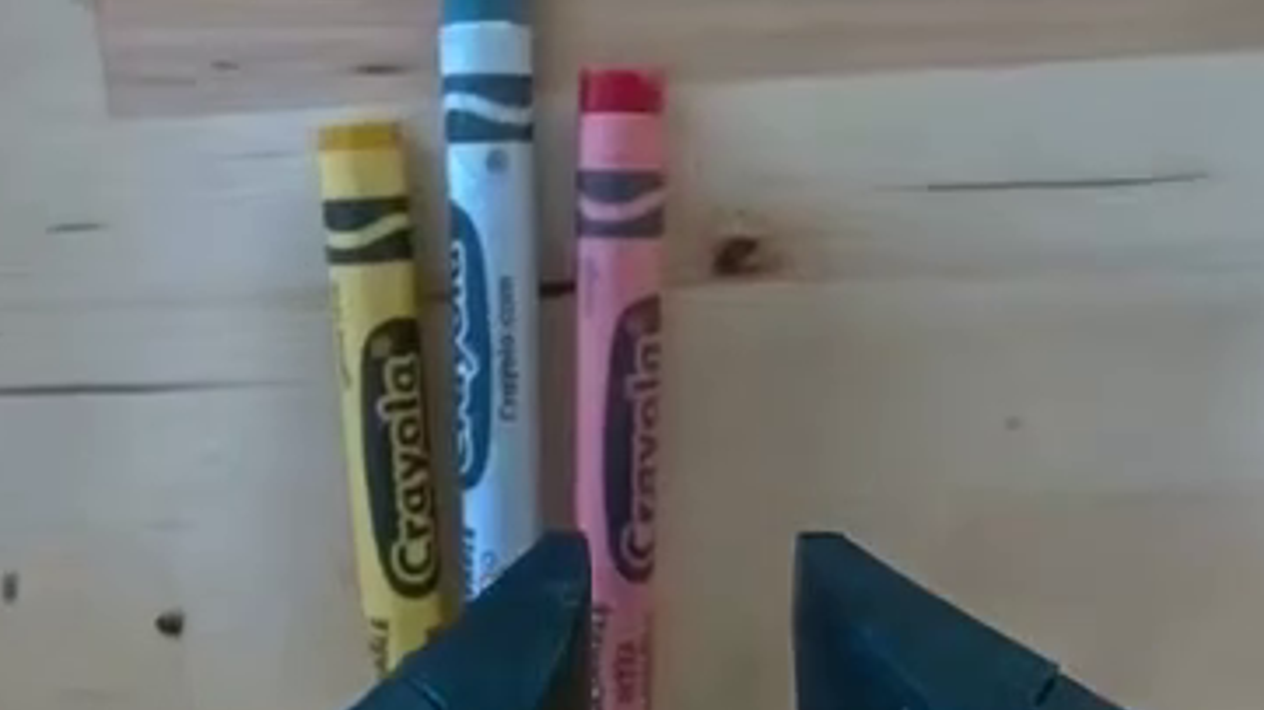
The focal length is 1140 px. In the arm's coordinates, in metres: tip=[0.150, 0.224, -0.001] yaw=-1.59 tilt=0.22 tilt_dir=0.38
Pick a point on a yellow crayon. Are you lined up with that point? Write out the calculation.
Yellow crayon: at (362, 145)
Where the gripper would land: (703, 560)
Offset right in the image ≈ -0.034 m
Offset up in the image ≈ 0.042 m
Image right, in the arm's axes = (cos(yaw), sin(yaw)) = (cos(-1.59), sin(-1.59)) = (-0.019, -1.000)
Image up, in the arm's axes = (-sin(yaw), cos(yaw)) = (1.000, -0.019)
Move = offset right × image right + offset up × image up = -0.034 × (-0.019, -1.000) + 0.042 × (1.000, -0.019) = (0.043, 0.033) m
Target = tip + move = (0.150, 0.224) + (0.043, 0.033) = (0.193, 0.257) m
Length of the move = √(0.043² + 0.033²) = 0.054 m
Lined up (within 0.02 m)? 0.054 ≥ 0.02, so no
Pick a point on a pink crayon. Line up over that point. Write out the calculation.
Pink crayon: at (617, 138)
Where the gripper would land: (703, 560)
Offset right in the image ≈ -0.009 m
Offset up in the image ≈ 0.043 m
Image right, in the arm's axes = (cos(yaw), sin(yaw)) = (cos(-1.59), sin(-1.59)) = (-0.019, -1.000)
Image up, in the arm's axes = (-sin(yaw), cos(yaw)) = (1.000, -0.019)
Move = offset right × image right + offset up × image up = -0.009 × (-0.019, -1.000) + 0.043 × (1.000, -0.019) = (0.043, 0.008) m
Target = tip + move = (0.150, 0.224) + (0.043, 0.008) = (0.193, 0.232) m
Length of the move = √(0.043² + 0.008²) = 0.044 m
Lined up before the move (within 0.02 m)? 0.044 ≥ 0.02, so no
